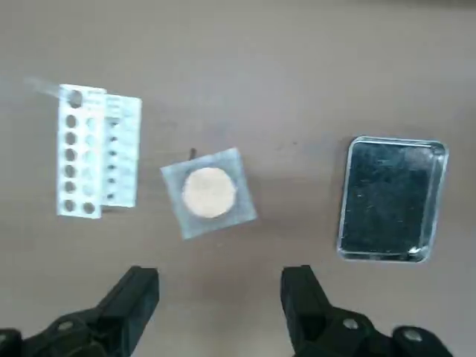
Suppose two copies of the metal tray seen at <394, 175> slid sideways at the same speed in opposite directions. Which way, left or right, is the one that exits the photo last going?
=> left
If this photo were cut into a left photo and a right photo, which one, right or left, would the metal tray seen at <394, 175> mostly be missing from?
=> left
